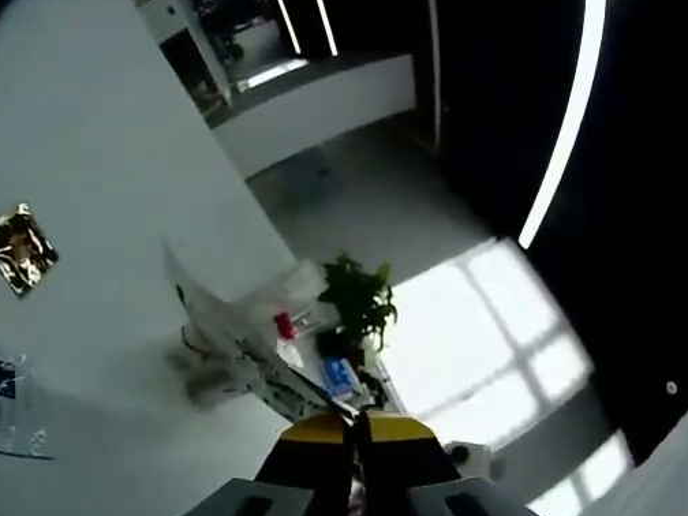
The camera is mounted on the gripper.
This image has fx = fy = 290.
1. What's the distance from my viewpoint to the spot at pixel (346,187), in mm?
I'd estimate 3188 mm.
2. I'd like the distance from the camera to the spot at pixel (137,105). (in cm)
Maybe 38.6 cm.
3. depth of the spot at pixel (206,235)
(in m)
Roughly 0.520 m.
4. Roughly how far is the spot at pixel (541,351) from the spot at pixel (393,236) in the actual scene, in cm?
Looks like 180.7 cm.
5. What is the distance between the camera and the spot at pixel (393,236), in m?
I'd estimate 2.832 m.
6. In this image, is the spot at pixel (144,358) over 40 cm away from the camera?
No.
